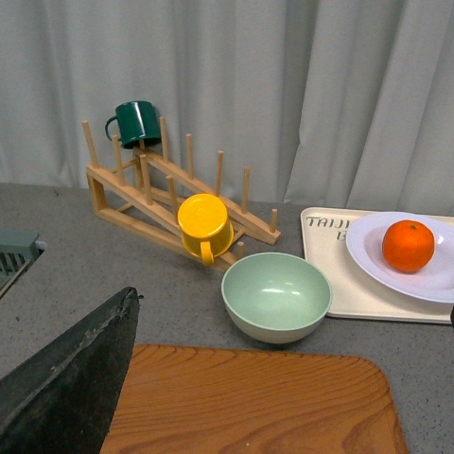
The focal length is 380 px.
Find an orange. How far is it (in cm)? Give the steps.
Pixel: (407, 246)
Edge pixels: (400, 270), (416, 221)
Size in pixels = sqrt((416 - 400)^2 + (270 - 221)^2) = 52 px
Physical size: about 7.8 cm
Depth = focal length * physical size / size in pixels = 380 * 7.8 / 52 = 57.0 cm
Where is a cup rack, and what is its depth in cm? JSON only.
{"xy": [104, 177], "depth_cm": 61.1}
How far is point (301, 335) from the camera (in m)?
0.43
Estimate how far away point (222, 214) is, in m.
0.51
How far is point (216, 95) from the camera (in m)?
0.65
